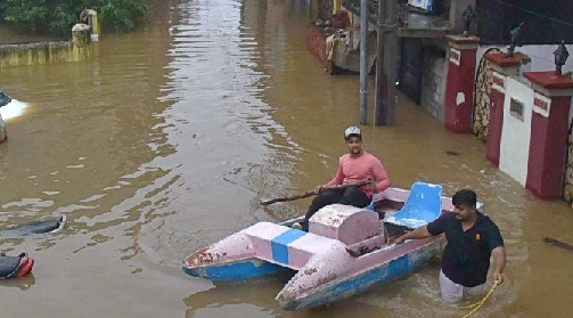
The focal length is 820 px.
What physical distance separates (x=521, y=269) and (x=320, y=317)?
257cm

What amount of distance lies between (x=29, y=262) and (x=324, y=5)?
23.3 metres

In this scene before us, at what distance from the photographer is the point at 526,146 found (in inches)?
470

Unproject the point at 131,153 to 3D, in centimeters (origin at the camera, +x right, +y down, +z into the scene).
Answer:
(-253, -10, 1331)

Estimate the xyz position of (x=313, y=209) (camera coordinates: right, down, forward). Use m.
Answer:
(0.31, 0.58, 9.53)

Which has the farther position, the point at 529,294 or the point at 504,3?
the point at 504,3

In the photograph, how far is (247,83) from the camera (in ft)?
62.4

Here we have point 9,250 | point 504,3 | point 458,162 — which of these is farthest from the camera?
point 504,3

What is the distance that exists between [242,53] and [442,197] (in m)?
14.2

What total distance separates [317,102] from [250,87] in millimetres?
2046

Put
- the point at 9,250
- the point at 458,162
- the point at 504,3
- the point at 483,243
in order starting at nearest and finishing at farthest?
the point at 483,243 → the point at 9,250 → the point at 458,162 → the point at 504,3

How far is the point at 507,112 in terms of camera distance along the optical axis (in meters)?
12.5

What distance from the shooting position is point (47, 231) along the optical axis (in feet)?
32.0

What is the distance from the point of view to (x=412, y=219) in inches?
370

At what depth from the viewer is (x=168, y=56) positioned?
2233cm

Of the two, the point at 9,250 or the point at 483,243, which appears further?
the point at 9,250

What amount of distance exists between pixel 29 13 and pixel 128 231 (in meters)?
15.1

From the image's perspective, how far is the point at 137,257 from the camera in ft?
30.4

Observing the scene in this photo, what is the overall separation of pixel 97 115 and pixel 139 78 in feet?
12.7

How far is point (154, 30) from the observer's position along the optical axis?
26.8 metres

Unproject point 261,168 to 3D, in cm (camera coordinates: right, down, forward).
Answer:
(-39, 14, 1273)

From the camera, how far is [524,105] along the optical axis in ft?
39.4

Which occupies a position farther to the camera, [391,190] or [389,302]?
[391,190]
